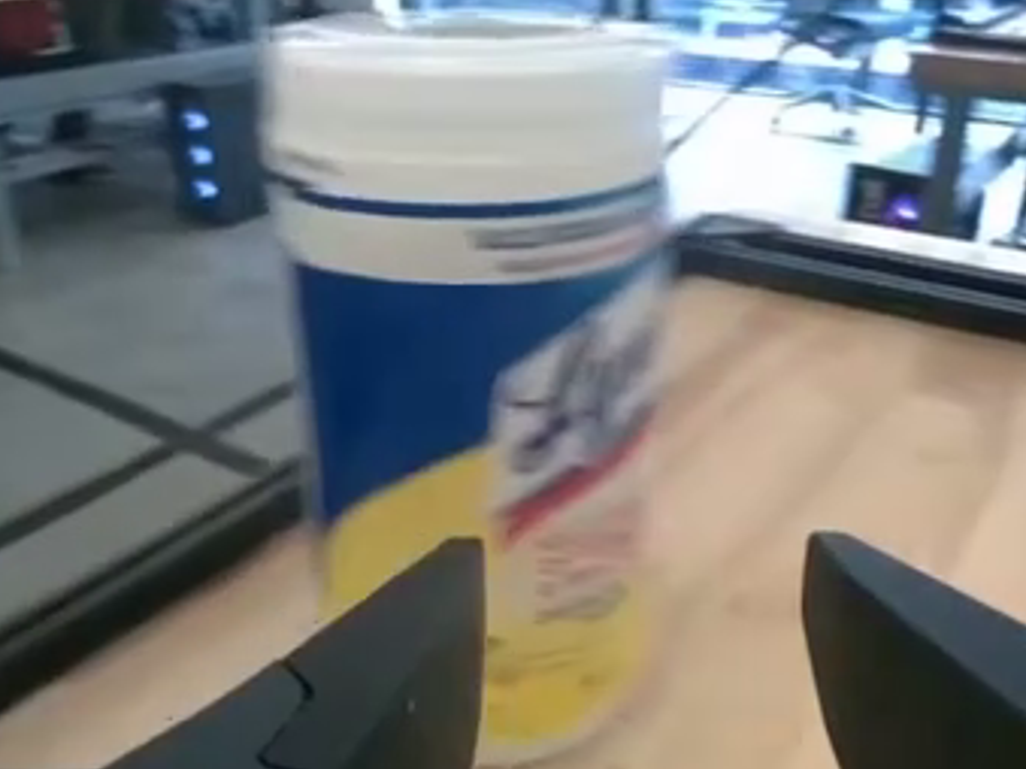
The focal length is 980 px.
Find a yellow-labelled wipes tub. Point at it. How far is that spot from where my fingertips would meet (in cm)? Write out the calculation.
Where the fingertips would meet: at (657, 574), depth ~ 11.0 cm
Yellow-labelled wipes tub: at (470, 367), depth ~ 23.9 cm
Forward = object depth - fingertip depth = 23.9 - 11.0 = 12.9 cm
Right of the fingertips ~ -3.3 cm
Down from the fingertips ~ -2.8 cm
Total distance = sqrt(forward**2 + right**2 + down**2) = sqrt(12.9**2 + (-3.3)**2 + (-2.8)**2) = 13.6 cm
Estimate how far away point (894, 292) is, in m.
0.645
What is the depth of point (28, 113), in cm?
323.3
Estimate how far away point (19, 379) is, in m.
2.547
